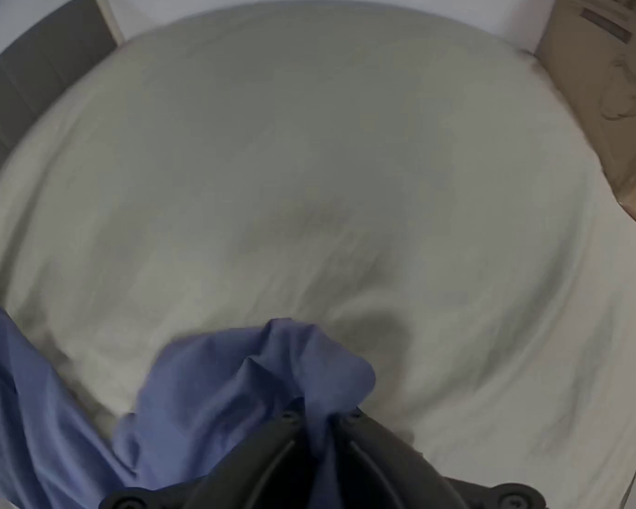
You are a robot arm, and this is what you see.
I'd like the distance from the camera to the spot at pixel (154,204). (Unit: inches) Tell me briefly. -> The camera is separated from the spot at pixel (154,204) by 7.3 inches.
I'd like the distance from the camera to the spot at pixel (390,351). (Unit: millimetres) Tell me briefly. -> The distance between the lens and the spot at pixel (390,351) is 129 millimetres.
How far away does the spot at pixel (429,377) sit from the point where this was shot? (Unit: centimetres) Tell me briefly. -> The estimated depth of the spot at pixel (429,377) from the camera is 12.1 centimetres.
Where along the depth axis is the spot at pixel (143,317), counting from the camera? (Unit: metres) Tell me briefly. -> The spot at pixel (143,317) sits 0.144 metres from the camera.
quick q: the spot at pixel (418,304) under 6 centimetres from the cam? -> no
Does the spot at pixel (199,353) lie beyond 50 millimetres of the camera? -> yes
